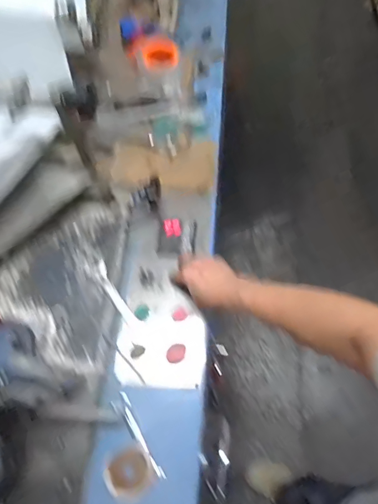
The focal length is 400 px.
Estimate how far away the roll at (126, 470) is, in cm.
61.8
